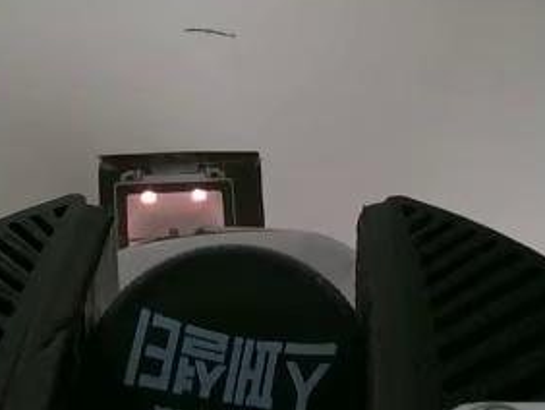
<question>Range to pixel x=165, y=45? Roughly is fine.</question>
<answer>345 millimetres</answer>
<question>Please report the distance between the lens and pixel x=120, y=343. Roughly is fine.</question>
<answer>100 millimetres</answer>
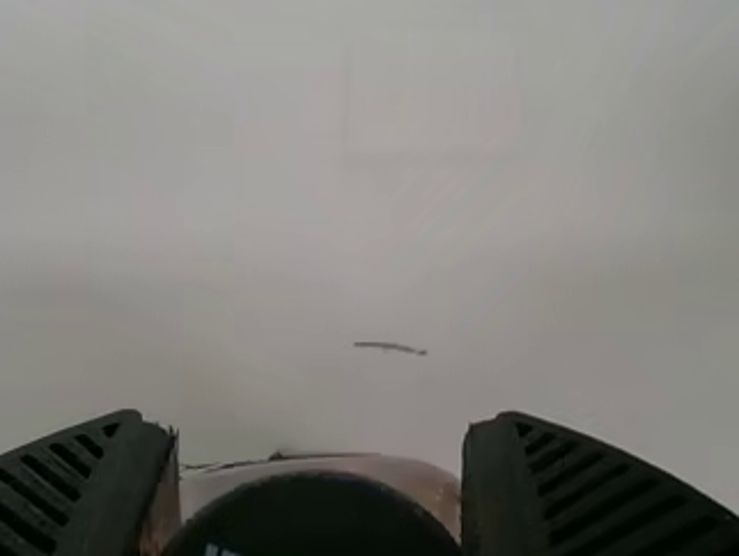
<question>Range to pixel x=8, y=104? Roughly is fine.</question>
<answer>310 millimetres</answer>
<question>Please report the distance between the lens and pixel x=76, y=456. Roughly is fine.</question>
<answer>110 millimetres</answer>
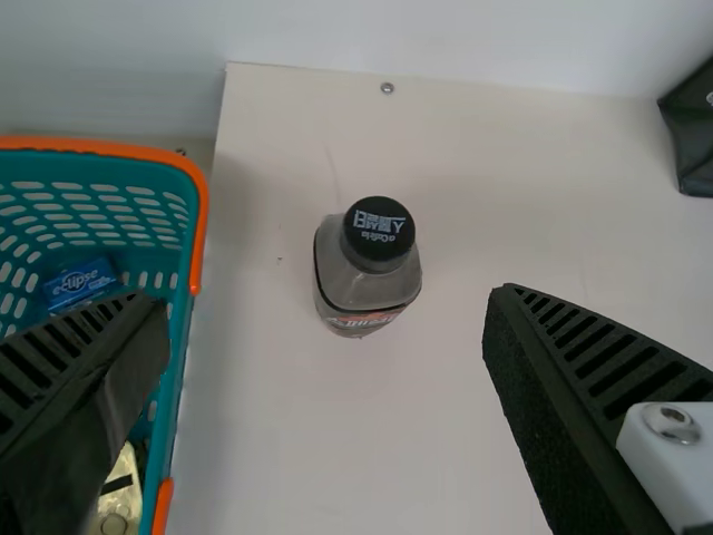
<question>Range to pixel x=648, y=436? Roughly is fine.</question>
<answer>61 millimetres</answer>
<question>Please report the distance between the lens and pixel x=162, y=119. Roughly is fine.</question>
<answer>538 millimetres</answer>
